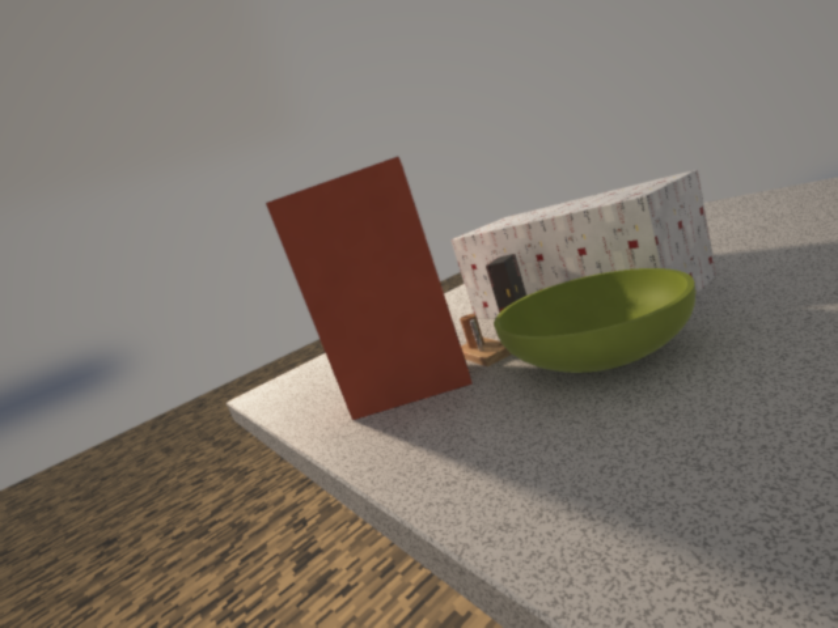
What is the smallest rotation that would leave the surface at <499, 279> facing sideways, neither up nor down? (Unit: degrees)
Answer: 0
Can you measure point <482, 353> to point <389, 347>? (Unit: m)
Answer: 0.10
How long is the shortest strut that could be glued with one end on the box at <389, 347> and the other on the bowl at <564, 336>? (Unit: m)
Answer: 0.03
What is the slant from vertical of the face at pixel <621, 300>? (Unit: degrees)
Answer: 39
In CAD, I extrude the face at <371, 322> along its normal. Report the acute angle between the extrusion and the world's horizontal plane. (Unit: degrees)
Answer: 0
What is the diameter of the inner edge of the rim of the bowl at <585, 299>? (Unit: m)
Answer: 0.15
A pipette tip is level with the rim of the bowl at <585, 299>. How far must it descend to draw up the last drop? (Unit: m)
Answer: 0.04
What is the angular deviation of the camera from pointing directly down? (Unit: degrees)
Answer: 77
